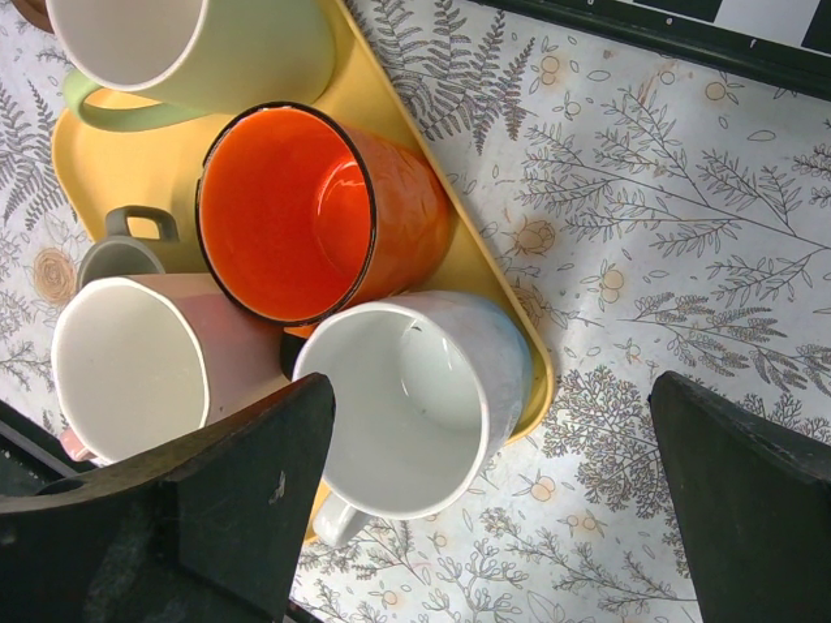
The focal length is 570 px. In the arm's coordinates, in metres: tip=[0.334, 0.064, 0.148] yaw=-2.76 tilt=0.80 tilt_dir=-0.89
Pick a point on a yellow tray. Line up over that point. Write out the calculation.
Yellow tray: at (138, 167)
Where the gripper would land: (577, 321)
Offset right in the picture: about -0.274 m
Offset up in the picture: about 0.088 m
Picture right, in the arm's axes = (cos(yaw), sin(yaw)) = (cos(-2.76), sin(-2.76)) = (-0.928, -0.372)
Picture up, in the arm's axes = (-sin(yaw), cos(yaw)) = (0.372, -0.928)
Move = offset right * picture right + offset up * picture up = -0.274 * (-0.928, -0.372) + 0.088 * (0.372, -0.928) = (0.287, 0.020) m
Goal = tip + move = (0.334, 0.064) + (0.287, 0.020) = (0.621, 0.084) m
Distance to move = sqrt(0.287^2 + 0.020^2) = 0.288 m
Lined up to begin with (within 0.02 m)? 0.288 >= 0.02, so no
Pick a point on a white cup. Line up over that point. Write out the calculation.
White cup: at (166, 356)
Where the gripper would land: (577, 321)
Offset right in the picture: about -0.168 m
Offset up in the picture: about -0.010 m
Picture right, in the arm's axes = (cos(yaw), sin(yaw)) = (cos(-2.76), sin(-2.76)) = (-0.928, -0.372)
Picture up, in the arm's axes = (-sin(yaw), cos(yaw)) = (0.372, -0.928)
Move = offset right * picture right + offset up * picture up = -0.168 * (-0.928, -0.372) + (-0.010) * (0.372, -0.928) = (0.152, 0.072) m
Goal = tip + move = (0.334, 0.064) + (0.152, 0.072) = (0.486, 0.136) m
Distance to move = sqrt(0.152^2 + 0.072^2) = 0.168 m
Lined up to begin with (within 0.02 m)? 0.168 >= 0.02, so no
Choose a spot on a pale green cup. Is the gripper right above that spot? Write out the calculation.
Pale green cup: at (211, 55)
Where the gripper would land: (577, 321)
Offset right in the picture: about -0.129 m
Offset up in the picture: about 0.112 m
Picture right, in the arm's axes = (cos(yaw), sin(yaw)) = (cos(-2.76), sin(-2.76)) = (-0.928, -0.372)
Picture up, in the arm's axes = (-sin(yaw), cos(yaw)) = (0.372, -0.928)
Move = offset right * picture right + offset up * picture up = -0.129 * (-0.928, -0.372) + 0.112 * (0.372, -0.928) = (0.161, -0.056) m
Goal = tip + move = (0.334, 0.064) + (0.161, -0.056) = (0.495, 0.008) m
Distance to move = sqrt(0.161^2 + (-0.056)^2) = 0.170 m
Lined up (within 0.02 m)? 0.170 >= 0.02, so no
